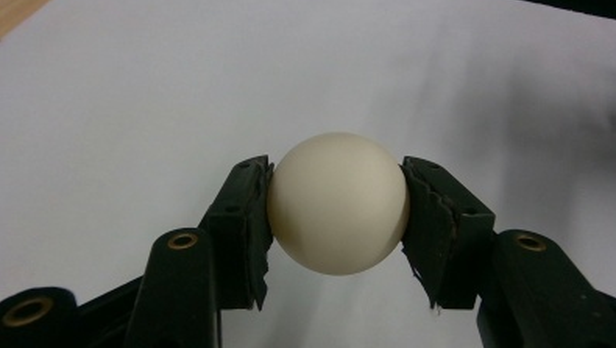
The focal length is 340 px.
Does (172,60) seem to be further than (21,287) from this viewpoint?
Yes

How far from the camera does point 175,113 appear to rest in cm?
23.3

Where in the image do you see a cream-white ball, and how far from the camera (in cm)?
(337, 202), 7.1 cm

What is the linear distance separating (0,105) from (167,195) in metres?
0.15

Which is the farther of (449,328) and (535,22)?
(535,22)

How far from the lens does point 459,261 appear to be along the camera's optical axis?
0.07 metres

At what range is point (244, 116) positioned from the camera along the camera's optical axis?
232mm

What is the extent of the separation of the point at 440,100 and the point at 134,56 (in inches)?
9.22

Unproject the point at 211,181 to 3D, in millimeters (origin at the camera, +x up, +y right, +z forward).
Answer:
(-5, -59, 205)

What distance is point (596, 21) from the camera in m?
0.29

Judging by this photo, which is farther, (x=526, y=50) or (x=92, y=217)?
(x=526, y=50)

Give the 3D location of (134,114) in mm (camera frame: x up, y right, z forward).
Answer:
(41, -120, 232)

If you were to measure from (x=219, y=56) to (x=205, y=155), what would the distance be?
0.09m

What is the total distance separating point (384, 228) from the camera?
7.4 centimetres

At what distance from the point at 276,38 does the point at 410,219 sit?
23.3 cm

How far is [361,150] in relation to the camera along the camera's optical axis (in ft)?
0.26

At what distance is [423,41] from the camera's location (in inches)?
10.76

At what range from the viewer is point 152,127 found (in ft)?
0.74
